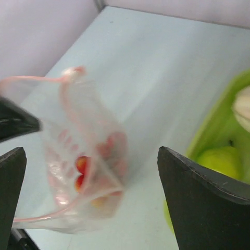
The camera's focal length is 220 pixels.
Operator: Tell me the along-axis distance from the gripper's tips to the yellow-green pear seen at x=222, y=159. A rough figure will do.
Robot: 11 centimeters forward.
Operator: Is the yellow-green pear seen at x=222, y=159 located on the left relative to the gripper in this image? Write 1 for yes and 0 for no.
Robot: 0
